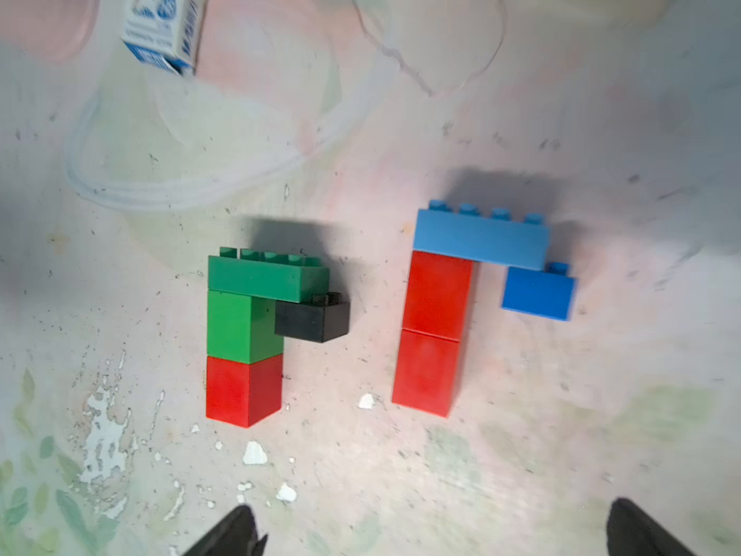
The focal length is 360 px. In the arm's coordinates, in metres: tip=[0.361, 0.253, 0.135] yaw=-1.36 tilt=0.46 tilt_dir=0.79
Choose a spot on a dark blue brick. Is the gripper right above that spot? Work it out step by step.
Dark blue brick: at (538, 294)
Spot straight below the gripper: (480, 385)
Gap right in the image: about 0.031 m
Gap up in the image: about 0.053 m
Image right, in the arm's axes = (cos(yaw), sin(yaw)) = (cos(-1.36), sin(-1.36)) = (0.209, -0.978)
Image up, in the arm's axes = (-sin(yaw), cos(yaw)) = (0.978, 0.209)
Move = gap right * image right + gap up * image up = 0.031 * (0.209, -0.978) + 0.053 * (0.978, 0.209) = (0.058, -0.019) m
New position = tip + move = (0.361, 0.253) + (0.058, -0.019) = (0.419, 0.234) m
Distance to move = sqrt(0.058^2 + (-0.019)^2) = 0.061 m
Lined up (within 0.02 m)? 0.061 >= 0.02, so no
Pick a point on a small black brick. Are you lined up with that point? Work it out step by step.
Small black brick: at (308, 322)
Spot straight below the gripper: (480, 385)
Gap right in the image: about -0.097 m
Gap up in the image: about 0.035 m
Image right, in the arm's axes = (cos(yaw), sin(yaw)) = (cos(-1.36), sin(-1.36)) = (0.209, -0.978)
Image up, in the arm's axes = (-sin(yaw), cos(yaw)) = (0.978, 0.209)
Move = gap right * image right + gap up * image up = -0.097 * (0.209, -0.978) + 0.035 * (0.978, 0.209) = (0.014, 0.102) m
New position = tip + move = (0.361, 0.253) + (0.014, 0.102) = (0.375, 0.355) m
Distance to move = sqrt(0.014^2 + 0.102^2) = 0.103 m
Lined up (within 0.02 m)? 0.103 >= 0.02, so no
